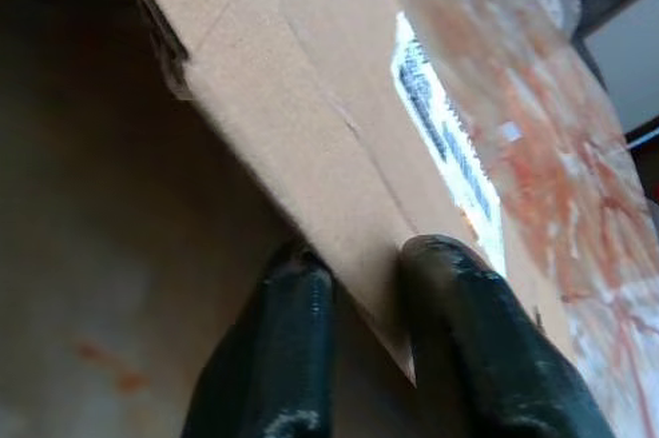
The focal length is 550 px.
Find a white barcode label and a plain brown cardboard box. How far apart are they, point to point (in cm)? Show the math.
White barcode label: pixel (435, 116), depth ≈ 18.8 cm
Plain brown cardboard box: pixel (277, 10), depth ≈ 10.2 cm
Offset across the image ≈ 4.7 cm
Depth offset = 18.8 - 10.2 = 8.6 cm
Straight-line distance = sqrt(offset across the image^2 + depth offset^2) = sqrt(4.7^2 + 8.6^2) = 9.8 cm
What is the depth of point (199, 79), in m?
0.071
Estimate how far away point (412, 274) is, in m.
0.085
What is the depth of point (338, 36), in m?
0.130
